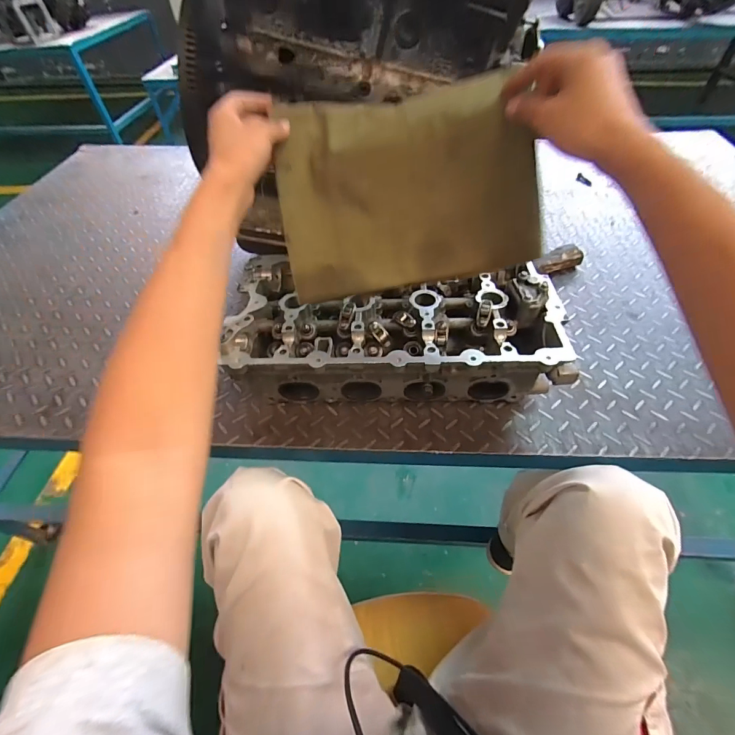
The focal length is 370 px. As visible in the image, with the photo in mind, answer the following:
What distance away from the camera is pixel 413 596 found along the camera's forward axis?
60.4cm

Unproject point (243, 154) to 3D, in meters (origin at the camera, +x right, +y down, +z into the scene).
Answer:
(-0.116, -0.198, 0.340)

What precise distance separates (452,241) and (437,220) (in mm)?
27

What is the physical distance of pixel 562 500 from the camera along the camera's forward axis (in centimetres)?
41.5

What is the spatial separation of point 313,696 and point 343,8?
0.885 metres

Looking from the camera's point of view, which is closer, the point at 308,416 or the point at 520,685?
the point at 520,685

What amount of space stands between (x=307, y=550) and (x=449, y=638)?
12.93 inches

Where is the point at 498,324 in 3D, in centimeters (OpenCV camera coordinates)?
(17.1, -5.6, 47.7)

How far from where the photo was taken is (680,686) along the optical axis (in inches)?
31.93

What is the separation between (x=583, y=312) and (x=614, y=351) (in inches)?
3.88

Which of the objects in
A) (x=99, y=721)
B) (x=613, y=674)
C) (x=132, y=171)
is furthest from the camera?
(x=132, y=171)

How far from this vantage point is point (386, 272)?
0.408 metres

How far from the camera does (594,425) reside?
1.713ft

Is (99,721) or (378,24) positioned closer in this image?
(99,721)

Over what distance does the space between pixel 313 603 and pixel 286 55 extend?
78.9 centimetres

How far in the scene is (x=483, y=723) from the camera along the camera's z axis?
0.395 metres

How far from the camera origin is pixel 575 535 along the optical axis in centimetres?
38.9

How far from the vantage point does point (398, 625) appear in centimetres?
58.5

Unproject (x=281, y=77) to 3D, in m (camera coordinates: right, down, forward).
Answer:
(-0.143, -0.484, 0.612)

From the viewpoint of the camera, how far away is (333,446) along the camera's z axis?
0.521 meters

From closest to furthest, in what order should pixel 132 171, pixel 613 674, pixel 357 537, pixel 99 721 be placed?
pixel 99 721, pixel 613 674, pixel 357 537, pixel 132 171

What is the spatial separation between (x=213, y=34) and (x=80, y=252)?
563 millimetres

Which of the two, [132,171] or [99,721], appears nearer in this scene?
[99,721]
